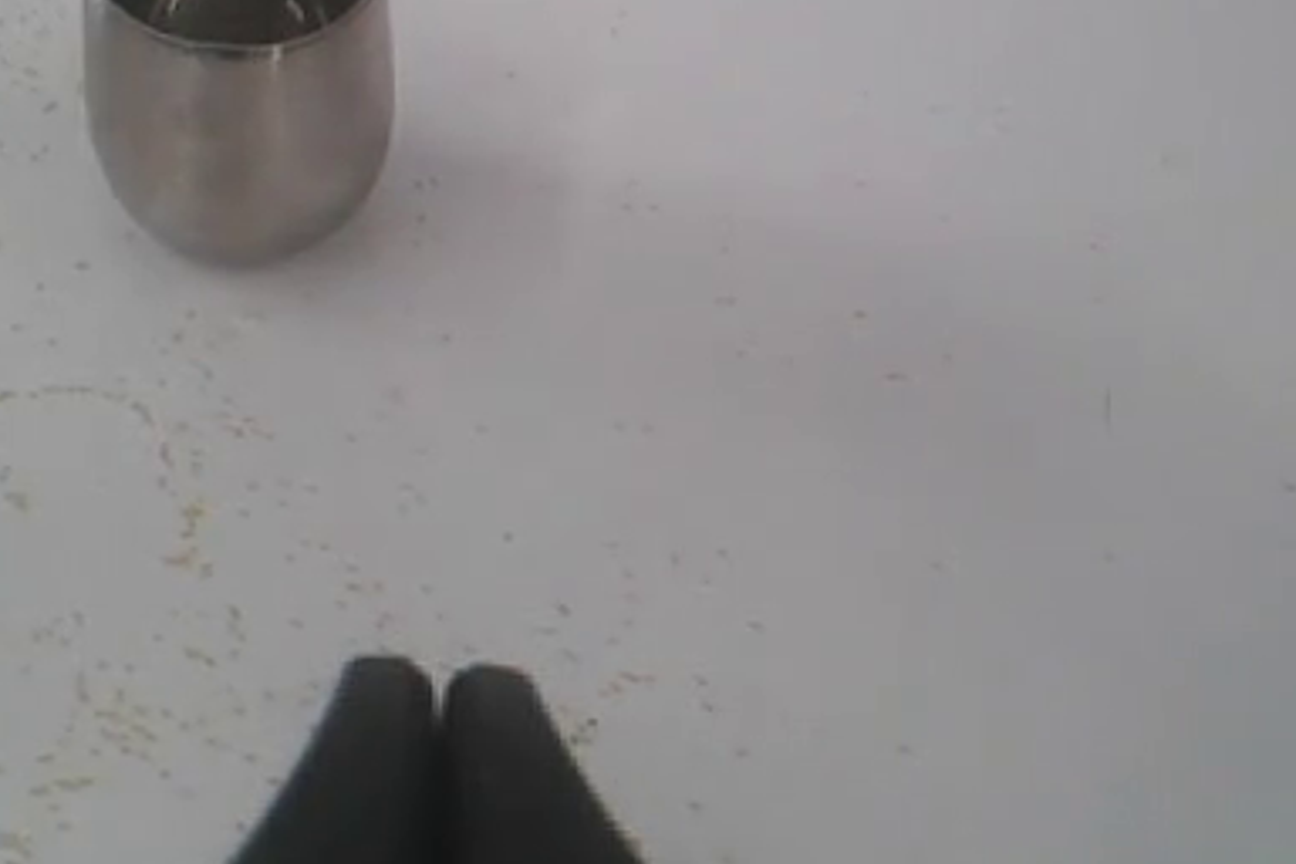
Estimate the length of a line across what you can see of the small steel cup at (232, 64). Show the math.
Real size: about 6.9 cm
Opposite edges: (86, 64), (389, 64)
Apparent size = 389 - 86 = 303 px
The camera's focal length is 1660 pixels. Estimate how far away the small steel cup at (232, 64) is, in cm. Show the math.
Depth = focal length * real size / apparent size = 1660 * 6.9 / 303 = 37.8 cm
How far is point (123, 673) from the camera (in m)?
0.34
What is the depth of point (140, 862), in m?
0.32
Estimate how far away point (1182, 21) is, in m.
0.49
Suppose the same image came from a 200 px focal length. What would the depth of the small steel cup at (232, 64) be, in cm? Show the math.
Depth = focal length * real size / apparent size = 200 * 6.9 / 303 = 4.6 cm
